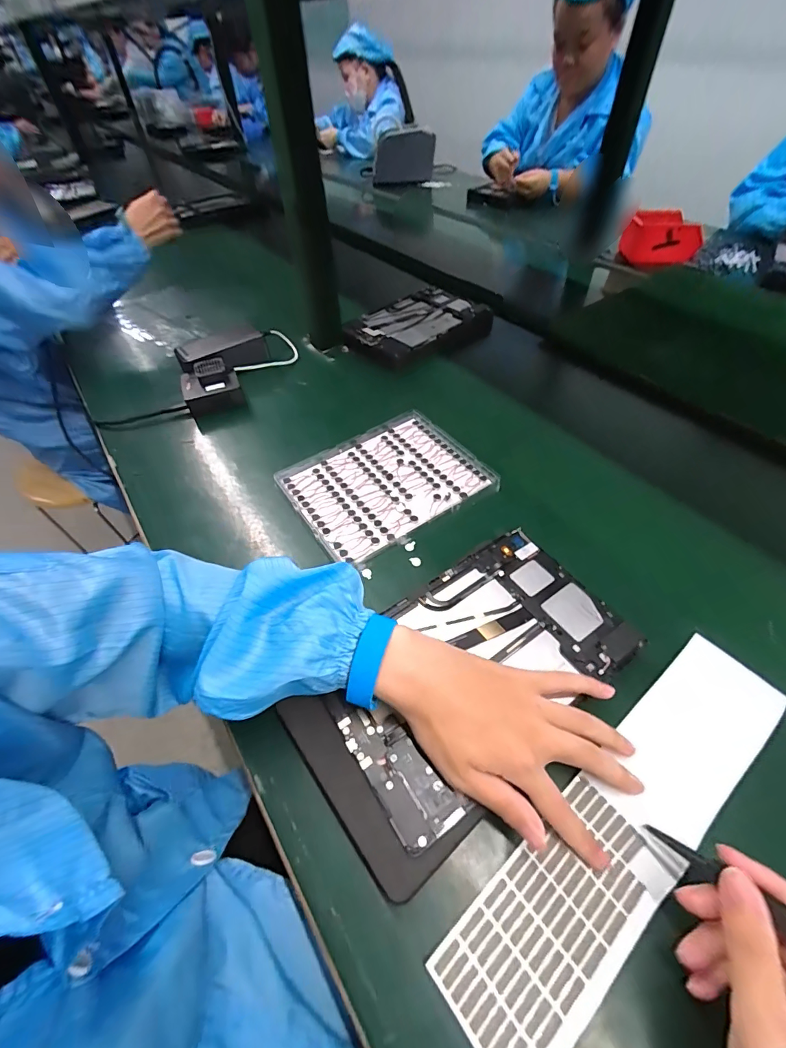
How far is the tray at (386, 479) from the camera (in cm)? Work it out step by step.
Opposite edges: (307, 526), (457, 442)
Actual span ≈ 20.5 cm
Apparent span = √((457 − 307)² + (526 − 442)²) = 172 px
Focal length ≈ 410 px
Depth = focal length × actual span / apparent span = 410 × 20.5 / 172 = 48.9 cm
